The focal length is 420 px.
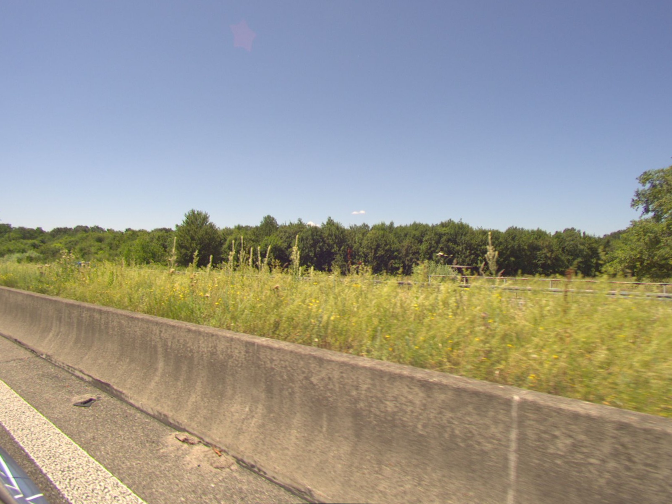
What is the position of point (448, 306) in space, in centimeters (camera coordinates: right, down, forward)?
(113, 54, 423)

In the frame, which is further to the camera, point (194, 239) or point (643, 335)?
point (194, 239)

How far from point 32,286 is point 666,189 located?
4499cm

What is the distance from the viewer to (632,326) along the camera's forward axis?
3.19 m

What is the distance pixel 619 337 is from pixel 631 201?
142ft

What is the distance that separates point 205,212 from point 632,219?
65056mm

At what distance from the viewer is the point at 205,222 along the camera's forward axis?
77.3 metres

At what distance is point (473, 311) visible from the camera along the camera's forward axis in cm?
348

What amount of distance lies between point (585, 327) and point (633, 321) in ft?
0.87

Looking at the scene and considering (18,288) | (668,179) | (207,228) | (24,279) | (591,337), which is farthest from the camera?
(207,228)

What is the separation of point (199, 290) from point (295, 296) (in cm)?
167

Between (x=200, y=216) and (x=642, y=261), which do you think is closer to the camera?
(x=642, y=261)

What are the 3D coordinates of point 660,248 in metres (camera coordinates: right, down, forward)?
(27.31, -0.30, 35.45)

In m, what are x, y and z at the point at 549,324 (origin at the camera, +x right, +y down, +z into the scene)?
(1.47, 0.48, 2.91)

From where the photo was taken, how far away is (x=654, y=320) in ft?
10.5

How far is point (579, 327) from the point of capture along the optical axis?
9.21 ft

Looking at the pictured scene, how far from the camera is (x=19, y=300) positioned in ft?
25.6

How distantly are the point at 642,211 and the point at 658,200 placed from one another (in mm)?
1749

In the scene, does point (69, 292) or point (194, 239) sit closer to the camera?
point (69, 292)

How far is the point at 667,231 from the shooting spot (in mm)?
36503

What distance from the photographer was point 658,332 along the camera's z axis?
255 cm

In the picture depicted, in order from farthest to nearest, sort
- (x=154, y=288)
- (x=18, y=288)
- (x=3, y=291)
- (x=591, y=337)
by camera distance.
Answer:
(x=3, y=291) > (x=18, y=288) > (x=154, y=288) > (x=591, y=337)

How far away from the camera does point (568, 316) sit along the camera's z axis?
3247mm
